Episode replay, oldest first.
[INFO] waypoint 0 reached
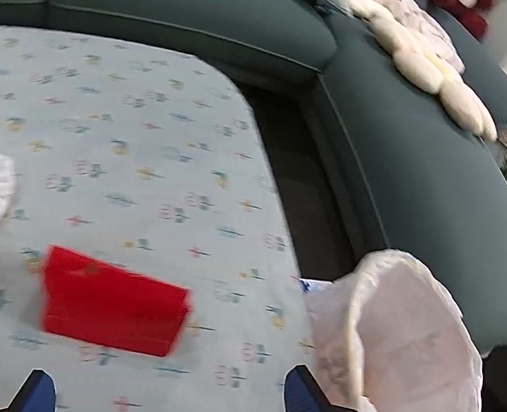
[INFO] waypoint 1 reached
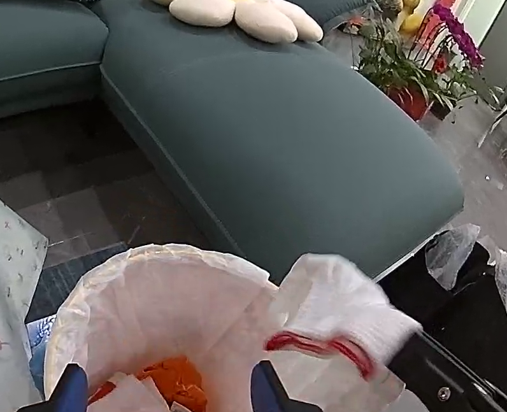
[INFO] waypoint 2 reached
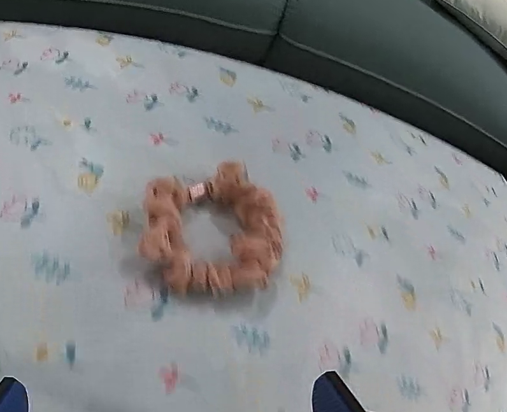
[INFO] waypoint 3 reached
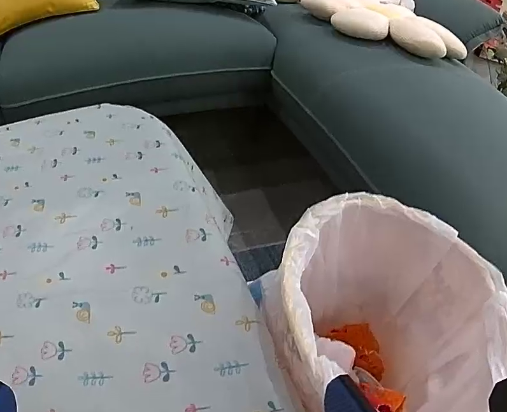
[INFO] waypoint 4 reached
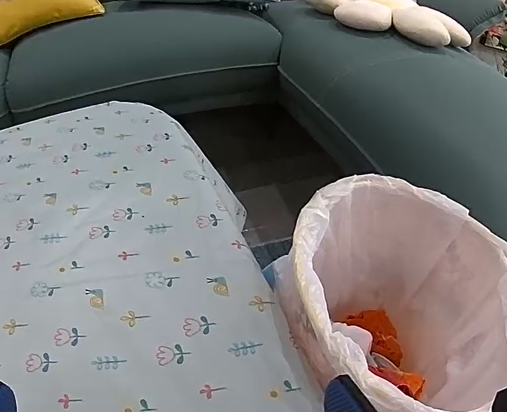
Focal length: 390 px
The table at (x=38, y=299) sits 0.275m from the camera.
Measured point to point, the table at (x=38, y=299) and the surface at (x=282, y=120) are 1.178m apart.
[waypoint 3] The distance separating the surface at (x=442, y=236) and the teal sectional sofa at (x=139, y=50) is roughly 0.761m.
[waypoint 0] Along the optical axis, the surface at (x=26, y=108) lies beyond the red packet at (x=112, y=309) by 0.089m.
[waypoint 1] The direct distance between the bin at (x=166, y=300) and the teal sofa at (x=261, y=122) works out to 0.411m.
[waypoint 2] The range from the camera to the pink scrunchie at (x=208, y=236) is 0.199m.
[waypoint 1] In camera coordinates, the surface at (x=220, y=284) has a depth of 0.385m.
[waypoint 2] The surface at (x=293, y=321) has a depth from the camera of 0.188m.
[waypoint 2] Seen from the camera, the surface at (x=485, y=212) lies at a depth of 0.319m.
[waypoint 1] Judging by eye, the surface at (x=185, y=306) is 0.410m from the camera.
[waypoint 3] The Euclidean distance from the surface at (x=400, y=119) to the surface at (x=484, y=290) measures 0.431m.
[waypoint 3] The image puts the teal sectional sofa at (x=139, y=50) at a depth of 0.853m.
